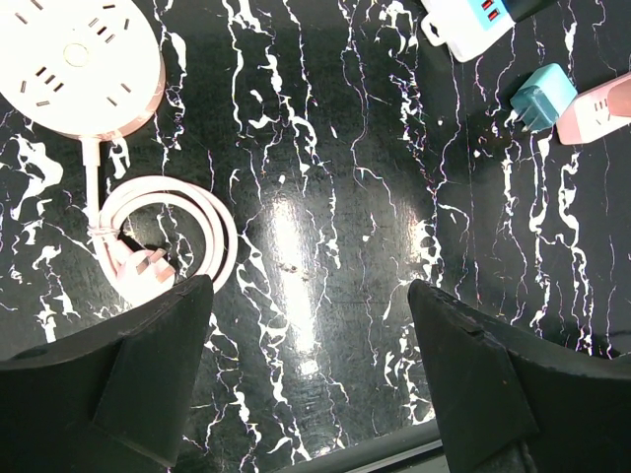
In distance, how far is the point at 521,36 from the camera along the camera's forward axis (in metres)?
0.361

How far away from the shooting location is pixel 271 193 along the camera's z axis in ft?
1.034

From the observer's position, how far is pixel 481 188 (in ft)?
1.211

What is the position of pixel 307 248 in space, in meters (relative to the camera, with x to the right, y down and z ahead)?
(-0.008, 0.007, 0.329)

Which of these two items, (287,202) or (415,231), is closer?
(287,202)

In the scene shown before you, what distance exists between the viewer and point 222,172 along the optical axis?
30.3cm

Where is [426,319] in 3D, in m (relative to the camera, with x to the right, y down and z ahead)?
(0.038, 0.028, 0.133)

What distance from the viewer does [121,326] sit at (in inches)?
3.67

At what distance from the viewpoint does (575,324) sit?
1.389 feet

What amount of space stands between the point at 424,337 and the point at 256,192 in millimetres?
210

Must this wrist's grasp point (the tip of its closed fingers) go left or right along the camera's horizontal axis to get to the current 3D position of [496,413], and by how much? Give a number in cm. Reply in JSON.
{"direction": "right", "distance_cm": 4.1}

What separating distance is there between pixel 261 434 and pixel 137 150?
0.849 feet

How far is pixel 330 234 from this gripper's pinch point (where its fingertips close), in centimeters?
18.6

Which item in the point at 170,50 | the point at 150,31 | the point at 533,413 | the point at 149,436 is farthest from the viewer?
the point at 170,50

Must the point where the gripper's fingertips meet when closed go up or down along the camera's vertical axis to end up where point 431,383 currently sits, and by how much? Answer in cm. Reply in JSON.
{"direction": "down", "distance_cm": 2.8}

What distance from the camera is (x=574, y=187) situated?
400mm

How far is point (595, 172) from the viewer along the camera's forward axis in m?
0.405

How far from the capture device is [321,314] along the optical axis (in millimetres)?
340

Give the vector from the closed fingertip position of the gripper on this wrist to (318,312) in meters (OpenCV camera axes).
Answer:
(0.004, 0.045, 0.189)

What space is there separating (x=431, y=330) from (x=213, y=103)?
0.806 ft

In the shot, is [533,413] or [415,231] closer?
[533,413]

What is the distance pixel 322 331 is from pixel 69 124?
0.247 meters

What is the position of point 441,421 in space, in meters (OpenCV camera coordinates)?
(0.038, 0.055, 0.116)

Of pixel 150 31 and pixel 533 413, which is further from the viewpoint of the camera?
pixel 150 31

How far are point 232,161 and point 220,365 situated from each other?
0.168 m

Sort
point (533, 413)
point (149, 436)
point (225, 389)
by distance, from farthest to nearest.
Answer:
point (225, 389)
point (149, 436)
point (533, 413)
